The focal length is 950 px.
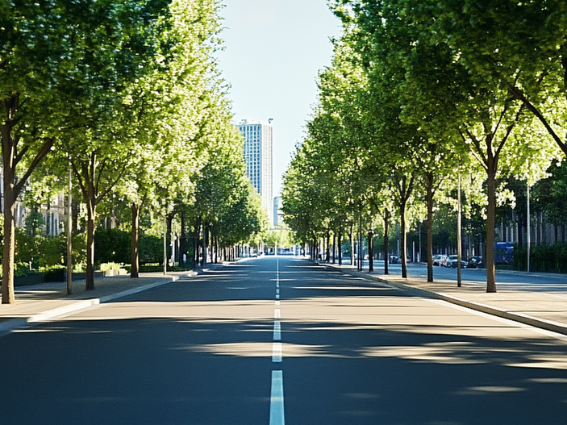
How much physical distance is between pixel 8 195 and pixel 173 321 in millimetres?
8258

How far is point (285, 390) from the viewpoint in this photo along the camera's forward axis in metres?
9.69

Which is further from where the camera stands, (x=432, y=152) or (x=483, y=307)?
(x=432, y=152)

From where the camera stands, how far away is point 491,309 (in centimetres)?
2239

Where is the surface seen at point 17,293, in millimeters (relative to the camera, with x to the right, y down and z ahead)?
(-8523, 2608, 30332)

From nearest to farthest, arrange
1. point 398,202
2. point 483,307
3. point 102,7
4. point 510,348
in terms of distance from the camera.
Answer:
point 510,348, point 102,7, point 483,307, point 398,202

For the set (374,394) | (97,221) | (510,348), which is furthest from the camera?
(97,221)

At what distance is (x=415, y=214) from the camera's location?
60.7m

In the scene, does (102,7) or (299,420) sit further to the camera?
(102,7)

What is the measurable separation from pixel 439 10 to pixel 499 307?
23.8 ft

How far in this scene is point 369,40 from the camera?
95.0ft

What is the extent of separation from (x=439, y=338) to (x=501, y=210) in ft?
194

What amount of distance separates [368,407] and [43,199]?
148ft

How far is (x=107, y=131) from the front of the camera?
82.9 feet

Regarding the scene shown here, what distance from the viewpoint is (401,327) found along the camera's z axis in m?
17.8

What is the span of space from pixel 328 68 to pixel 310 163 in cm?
1129

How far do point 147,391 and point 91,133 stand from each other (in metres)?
15.4

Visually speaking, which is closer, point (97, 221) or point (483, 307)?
point (483, 307)

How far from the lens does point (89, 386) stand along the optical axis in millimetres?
10080

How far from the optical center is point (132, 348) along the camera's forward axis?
45.8 ft

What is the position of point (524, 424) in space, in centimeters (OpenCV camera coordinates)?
(199, 175, 785)

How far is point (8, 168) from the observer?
24.8 metres

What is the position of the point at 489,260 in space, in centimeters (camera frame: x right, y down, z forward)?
(672, 155, 3100)
